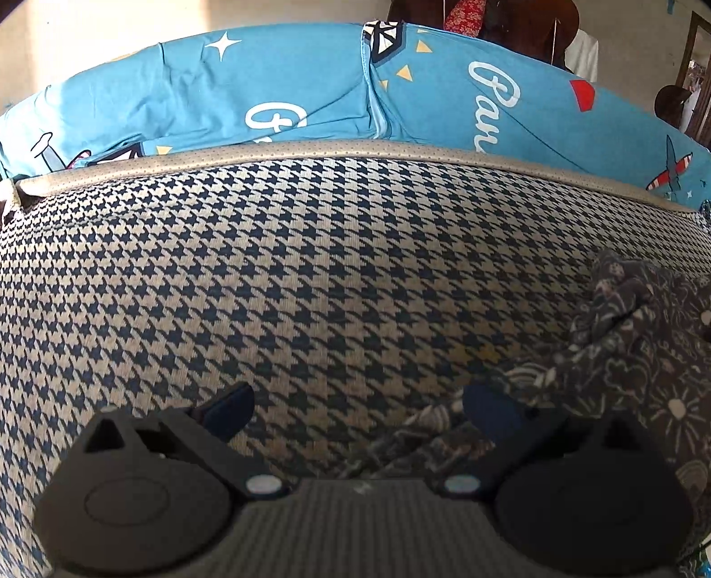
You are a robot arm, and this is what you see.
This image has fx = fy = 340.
How much deeper does point (425, 448) sit in the image than point (630, 432)? Use a full sentence.
=> Relative to the camera, point (425, 448) is deeper than point (630, 432) by 9 cm.
What's nearer the camera in this picture, point (442, 82) or point (286, 419)? Use a full sentence.
=> Between point (442, 82) and point (286, 419), the one more in the foreground is point (286, 419).
distance from camera to point (402, 451)? Use a full sentence.
=> The distance between the camera and point (402, 451) comes out to 17 cm.
Camera distance of point (234, 120)? Use a full sentence.
=> Judging by eye, point (234, 120) is 37 cm from the camera.
Could you estimate how far point (572, 279) is from the camera? Use a full sentence.
=> The camera sees point (572, 279) at a depth of 29 cm.
Find the real distance, not the image one, between point (425, 448) and point (234, 120). Use a full sentence.
=> Point (425, 448) and point (234, 120) sit about 41 cm from each other.
